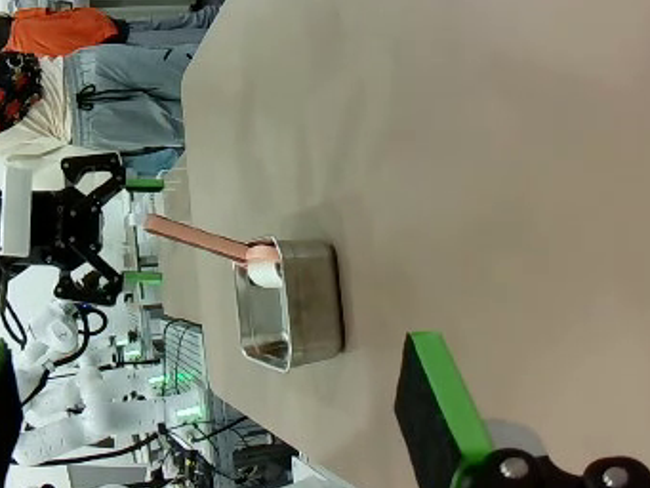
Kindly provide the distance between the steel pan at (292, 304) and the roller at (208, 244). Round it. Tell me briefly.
It's about 5 in.
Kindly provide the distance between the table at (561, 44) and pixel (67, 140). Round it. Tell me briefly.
It's about 70 in.
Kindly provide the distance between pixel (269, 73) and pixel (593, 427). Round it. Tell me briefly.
It's about 22 in.
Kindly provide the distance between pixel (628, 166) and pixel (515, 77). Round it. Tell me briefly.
It's about 4 in.
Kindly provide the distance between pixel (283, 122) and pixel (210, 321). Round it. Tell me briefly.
It's about 21 in.
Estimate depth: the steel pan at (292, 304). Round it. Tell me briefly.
Close to 24 in.
